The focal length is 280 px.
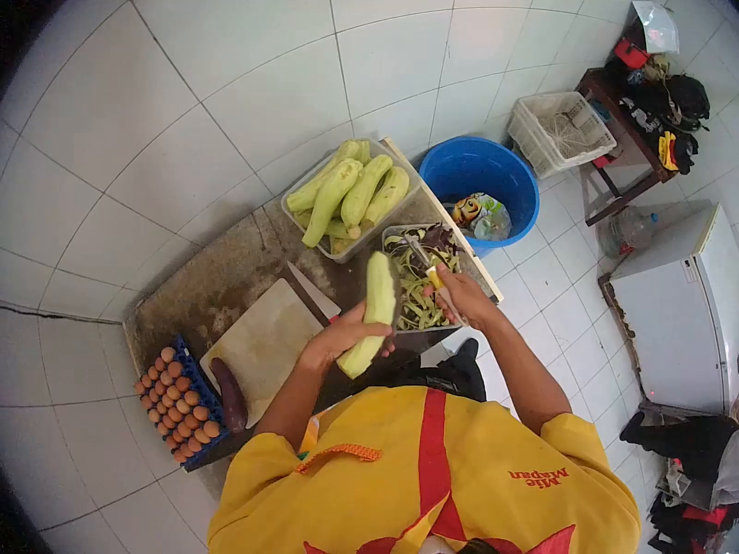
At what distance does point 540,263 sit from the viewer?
1357 millimetres

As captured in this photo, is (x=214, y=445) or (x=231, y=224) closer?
(x=214, y=445)

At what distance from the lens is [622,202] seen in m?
1.134

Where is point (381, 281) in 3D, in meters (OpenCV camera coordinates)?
(0.020, 0.008, 0.460)

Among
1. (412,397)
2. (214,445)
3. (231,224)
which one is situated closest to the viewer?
(412,397)

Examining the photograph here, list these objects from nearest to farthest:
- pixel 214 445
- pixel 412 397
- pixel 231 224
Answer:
pixel 412 397 → pixel 214 445 → pixel 231 224

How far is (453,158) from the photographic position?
1034mm

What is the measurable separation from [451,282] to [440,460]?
284mm

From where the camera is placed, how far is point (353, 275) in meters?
0.669

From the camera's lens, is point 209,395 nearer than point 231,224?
Yes

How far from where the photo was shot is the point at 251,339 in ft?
2.097

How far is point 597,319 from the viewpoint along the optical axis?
4.127 feet

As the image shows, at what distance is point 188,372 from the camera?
59.5 cm

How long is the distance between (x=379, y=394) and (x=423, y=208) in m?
0.467

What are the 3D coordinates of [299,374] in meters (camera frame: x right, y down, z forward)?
(-0.113, 0.152, 0.420)

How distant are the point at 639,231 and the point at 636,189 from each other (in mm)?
275

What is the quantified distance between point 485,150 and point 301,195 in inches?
31.13

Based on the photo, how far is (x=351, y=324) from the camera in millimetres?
452

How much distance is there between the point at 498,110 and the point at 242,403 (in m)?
1.355

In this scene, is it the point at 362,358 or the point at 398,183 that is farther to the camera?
the point at 398,183

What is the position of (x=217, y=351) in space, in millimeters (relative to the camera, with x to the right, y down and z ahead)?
(-392, 185, 631)

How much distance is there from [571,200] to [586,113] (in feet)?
2.073

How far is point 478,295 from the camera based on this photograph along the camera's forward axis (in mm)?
421
